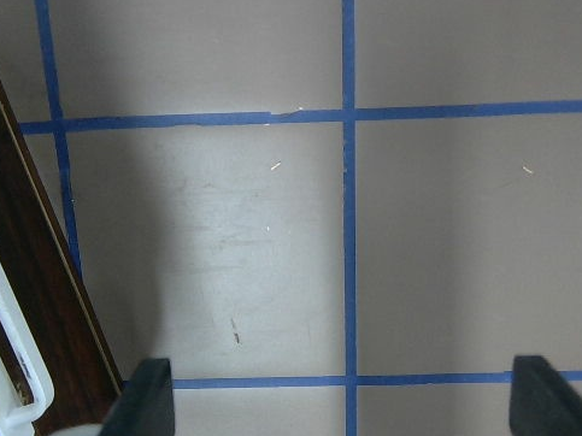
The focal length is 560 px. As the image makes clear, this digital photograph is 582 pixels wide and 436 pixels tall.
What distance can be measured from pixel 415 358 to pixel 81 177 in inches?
12.91

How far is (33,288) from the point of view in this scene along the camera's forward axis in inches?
16.56

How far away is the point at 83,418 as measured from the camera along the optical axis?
17.09 inches

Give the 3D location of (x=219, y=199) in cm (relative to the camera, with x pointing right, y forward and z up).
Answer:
(-6.0, 47.4, 1.6)

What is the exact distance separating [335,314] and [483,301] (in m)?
0.129

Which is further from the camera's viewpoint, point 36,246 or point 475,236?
point 475,236

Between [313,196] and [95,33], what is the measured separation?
0.707ft

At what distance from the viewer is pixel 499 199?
1.525ft

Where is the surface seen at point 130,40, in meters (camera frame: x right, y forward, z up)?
(-0.126, 0.449, 0.140)

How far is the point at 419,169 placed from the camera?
462 mm

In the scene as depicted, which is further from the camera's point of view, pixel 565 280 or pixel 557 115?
pixel 565 280

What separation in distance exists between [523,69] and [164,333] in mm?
373

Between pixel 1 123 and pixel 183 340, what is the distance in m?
0.232

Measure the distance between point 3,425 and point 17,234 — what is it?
14.6cm

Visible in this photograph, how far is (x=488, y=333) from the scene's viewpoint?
491 mm

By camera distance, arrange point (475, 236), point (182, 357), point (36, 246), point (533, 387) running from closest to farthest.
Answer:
point (533, 387)
point (36, 246)
point (475, 236)
point (182, 357)

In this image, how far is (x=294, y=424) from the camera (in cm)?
51.8

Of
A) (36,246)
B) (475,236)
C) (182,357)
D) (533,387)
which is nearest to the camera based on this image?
(533,387)

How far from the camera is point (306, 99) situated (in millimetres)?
454

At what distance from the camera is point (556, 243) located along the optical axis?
1.545 feet

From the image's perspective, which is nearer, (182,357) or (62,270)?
(62,270)

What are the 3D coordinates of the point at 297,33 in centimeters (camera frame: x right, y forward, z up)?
(0.5, 44.3, 14.4)

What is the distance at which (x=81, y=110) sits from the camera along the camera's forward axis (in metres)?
0.462
